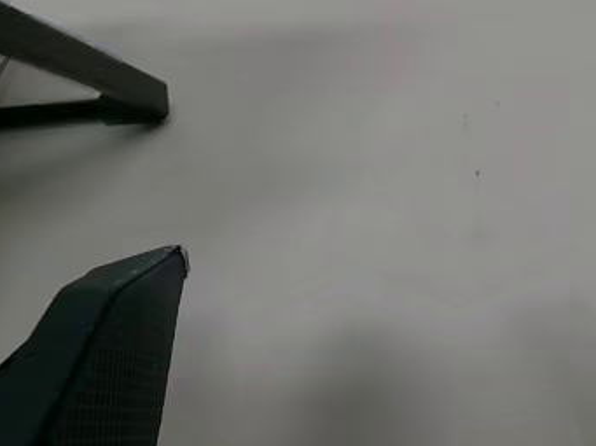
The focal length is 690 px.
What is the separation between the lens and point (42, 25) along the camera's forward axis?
16.3cm

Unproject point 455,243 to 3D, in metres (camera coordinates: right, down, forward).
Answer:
(0.038, 0.005, 0.163)

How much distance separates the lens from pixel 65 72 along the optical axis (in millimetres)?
174

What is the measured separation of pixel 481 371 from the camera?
0.442 feet

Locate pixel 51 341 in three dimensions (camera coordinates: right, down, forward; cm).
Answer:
(-2.5, 1.2, 7.1)

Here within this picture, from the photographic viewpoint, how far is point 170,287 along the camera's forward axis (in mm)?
97

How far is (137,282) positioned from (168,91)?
156 mm

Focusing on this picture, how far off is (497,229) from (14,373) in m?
0.123

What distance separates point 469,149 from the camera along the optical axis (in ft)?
0.611

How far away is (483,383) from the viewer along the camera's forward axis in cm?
13.3

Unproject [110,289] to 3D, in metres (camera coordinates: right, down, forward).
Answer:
(-0.021, 0.007, 0.078)

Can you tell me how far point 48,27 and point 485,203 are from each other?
0.114 meters

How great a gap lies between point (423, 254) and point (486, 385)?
39 mm

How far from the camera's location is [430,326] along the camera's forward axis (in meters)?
0.145

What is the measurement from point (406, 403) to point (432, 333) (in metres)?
0.018

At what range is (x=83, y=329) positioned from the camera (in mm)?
72

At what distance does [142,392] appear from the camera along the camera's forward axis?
8.6cm
